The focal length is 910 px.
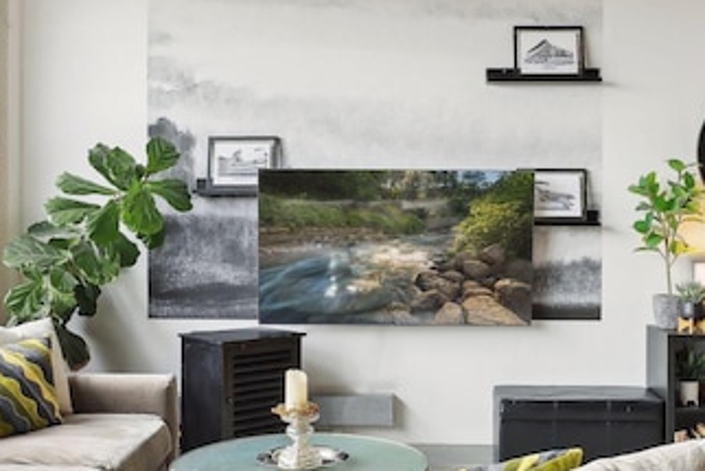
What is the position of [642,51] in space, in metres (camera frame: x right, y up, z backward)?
(1.53, 0.97, -4.71)

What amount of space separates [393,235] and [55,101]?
1.95 m

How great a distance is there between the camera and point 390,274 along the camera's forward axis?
4.79 m

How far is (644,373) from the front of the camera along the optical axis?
4716 millimetres

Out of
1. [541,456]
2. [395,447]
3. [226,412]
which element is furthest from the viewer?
[226,412]

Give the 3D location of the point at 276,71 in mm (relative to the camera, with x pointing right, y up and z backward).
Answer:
(-394, 872, -4893)

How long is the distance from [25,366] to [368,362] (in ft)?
5.97

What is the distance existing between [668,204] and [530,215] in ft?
2.29

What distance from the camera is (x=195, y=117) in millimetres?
4938

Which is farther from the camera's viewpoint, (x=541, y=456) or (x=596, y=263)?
(x=596, y=263)

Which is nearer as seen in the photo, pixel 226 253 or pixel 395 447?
pixel 395 447

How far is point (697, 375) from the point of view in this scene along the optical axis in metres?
4.49

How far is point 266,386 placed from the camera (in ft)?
15.0

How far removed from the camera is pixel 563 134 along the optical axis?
4.74m

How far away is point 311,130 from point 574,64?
4.68ft

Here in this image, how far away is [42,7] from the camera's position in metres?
5.04

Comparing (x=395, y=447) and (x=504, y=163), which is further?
(x=504, y=163)

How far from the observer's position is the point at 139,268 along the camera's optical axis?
501 cm

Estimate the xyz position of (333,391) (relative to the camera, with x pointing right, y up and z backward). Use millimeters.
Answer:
(-93, -826, -4879)

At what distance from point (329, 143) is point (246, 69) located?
0.59 metres

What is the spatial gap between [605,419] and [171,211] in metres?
2.49

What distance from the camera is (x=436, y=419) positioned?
4829mm

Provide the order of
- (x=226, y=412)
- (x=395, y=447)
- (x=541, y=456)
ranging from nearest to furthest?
(x=541, y=456), (x=395, y=447), (x=226, y=412)
